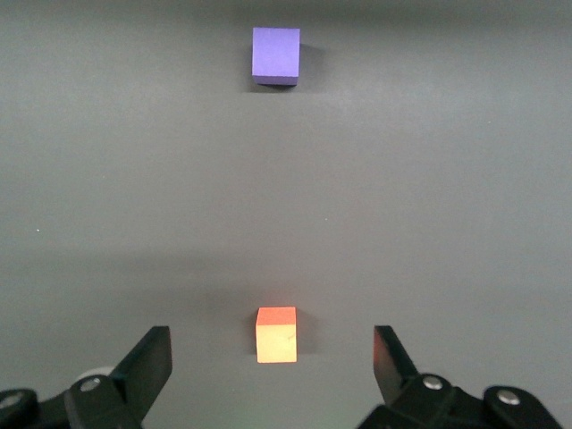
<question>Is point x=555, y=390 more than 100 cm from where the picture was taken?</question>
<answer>no</answer>
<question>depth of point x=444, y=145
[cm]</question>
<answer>The depth is 53.0 cm.</answer>
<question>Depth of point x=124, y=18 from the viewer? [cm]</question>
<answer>50.0 cm or so.</answer>
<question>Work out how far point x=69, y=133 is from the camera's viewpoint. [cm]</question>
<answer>Looks like 52.7 cm.</answer>
